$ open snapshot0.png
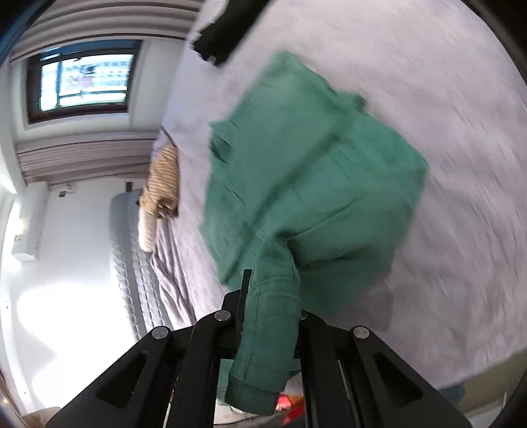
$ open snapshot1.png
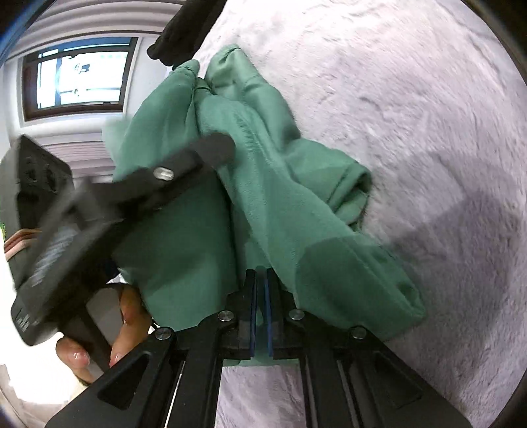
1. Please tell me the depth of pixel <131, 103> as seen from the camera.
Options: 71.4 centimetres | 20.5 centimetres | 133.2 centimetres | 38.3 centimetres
133.2 centimetres
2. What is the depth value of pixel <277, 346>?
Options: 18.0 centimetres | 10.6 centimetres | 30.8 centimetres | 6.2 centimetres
6.2 centimetres
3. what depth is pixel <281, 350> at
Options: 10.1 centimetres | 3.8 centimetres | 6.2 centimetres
6.2 centimetres
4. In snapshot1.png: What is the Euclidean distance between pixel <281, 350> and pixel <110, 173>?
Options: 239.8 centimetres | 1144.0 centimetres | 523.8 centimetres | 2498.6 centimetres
239.8 centimetres
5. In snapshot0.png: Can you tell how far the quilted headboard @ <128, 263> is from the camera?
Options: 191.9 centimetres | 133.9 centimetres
133.9 centimetres
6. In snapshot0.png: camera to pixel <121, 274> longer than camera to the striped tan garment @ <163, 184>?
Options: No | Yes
Yes
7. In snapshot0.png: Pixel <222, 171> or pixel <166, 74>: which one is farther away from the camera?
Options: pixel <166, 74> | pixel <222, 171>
pixel <166, 74>
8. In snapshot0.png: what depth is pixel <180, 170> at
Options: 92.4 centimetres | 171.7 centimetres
92.4 centimetres
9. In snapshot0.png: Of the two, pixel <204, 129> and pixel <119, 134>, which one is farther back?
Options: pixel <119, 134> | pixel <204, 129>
pixel <119, 134>
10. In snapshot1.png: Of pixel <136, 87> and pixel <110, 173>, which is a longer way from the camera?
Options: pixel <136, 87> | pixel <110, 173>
pixel <110, 173>
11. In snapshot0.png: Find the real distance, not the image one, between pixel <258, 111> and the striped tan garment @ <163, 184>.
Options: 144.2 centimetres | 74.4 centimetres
74.4 centimetres
